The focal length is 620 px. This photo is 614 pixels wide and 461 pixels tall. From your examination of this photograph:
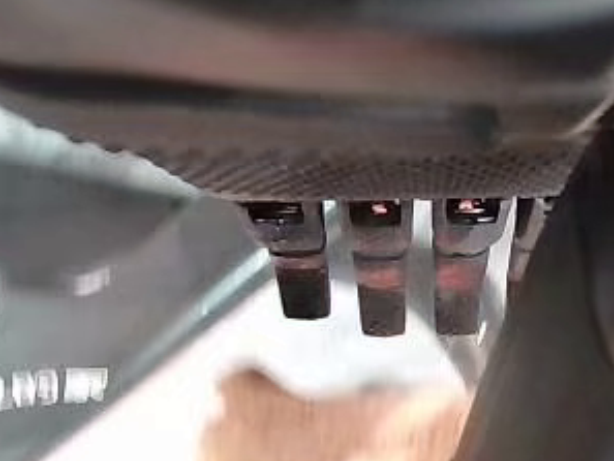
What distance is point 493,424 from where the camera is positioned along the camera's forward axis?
6.4 cm

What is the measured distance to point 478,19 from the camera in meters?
0.050

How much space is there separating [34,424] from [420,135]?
21.07 inches

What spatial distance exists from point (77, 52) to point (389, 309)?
0.119m

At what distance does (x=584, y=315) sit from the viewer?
5.2 centimetres

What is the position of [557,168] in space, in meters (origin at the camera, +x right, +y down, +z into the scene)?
(0.030, -0.008, 0.074)

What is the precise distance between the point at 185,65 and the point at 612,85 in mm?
36

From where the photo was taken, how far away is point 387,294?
162 millimetres

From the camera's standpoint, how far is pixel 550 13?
0.158 feet

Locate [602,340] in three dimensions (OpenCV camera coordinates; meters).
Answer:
(0.026, 0.009, 0.050)

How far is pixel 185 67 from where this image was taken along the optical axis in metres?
0.058

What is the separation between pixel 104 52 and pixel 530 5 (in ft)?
0.112

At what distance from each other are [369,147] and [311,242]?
82 millimetres

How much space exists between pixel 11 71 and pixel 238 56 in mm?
21

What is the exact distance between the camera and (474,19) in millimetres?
50

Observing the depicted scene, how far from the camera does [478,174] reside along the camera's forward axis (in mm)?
80

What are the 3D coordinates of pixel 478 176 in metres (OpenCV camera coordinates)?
(0.022, -0.007, 0.080)

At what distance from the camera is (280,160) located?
0.077 metres
